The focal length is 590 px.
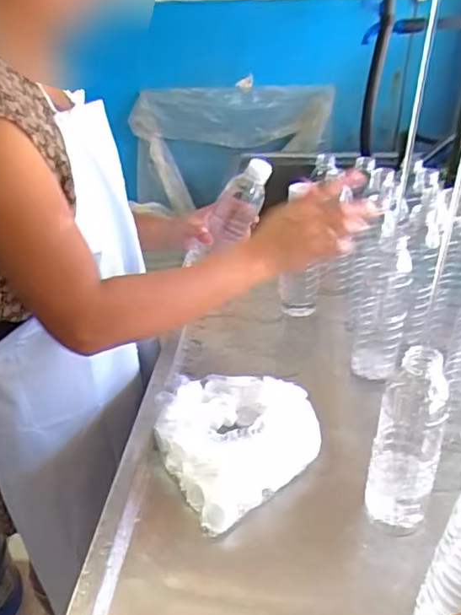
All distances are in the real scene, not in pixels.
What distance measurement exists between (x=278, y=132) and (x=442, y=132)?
0.558 metres

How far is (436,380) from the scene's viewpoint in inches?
20.88

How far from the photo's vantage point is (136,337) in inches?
27.07

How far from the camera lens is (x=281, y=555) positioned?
59.1 cm

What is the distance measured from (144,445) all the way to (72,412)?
0.494 feet

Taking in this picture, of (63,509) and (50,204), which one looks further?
(63,509)

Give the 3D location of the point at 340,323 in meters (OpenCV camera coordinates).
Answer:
(0.173, 0.027, 0.951)

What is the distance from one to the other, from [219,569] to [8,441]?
402 millimetres

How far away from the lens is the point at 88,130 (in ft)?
2.516

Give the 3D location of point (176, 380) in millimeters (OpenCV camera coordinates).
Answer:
(-73, 100, 789)

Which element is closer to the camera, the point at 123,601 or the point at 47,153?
the point at 123,601

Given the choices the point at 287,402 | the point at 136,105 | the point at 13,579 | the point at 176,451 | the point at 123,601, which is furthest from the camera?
the point at 136,105

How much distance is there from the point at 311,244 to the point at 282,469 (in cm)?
27.6

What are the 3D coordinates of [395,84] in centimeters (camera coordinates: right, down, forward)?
(41.8, -56.3, 159.2)

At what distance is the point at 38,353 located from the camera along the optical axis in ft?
2.492

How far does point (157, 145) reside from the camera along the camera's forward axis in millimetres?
1799

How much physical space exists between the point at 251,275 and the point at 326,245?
103 mm

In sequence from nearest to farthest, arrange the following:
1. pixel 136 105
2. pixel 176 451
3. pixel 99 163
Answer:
pixel 176 451 → pixel 99 163 → pixel 136 105

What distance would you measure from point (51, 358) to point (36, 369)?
29 mm

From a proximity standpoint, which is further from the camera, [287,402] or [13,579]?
[13,579]

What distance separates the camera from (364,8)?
1291 millimetres

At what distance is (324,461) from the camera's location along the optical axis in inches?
27.07

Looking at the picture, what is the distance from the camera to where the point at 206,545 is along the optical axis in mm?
595
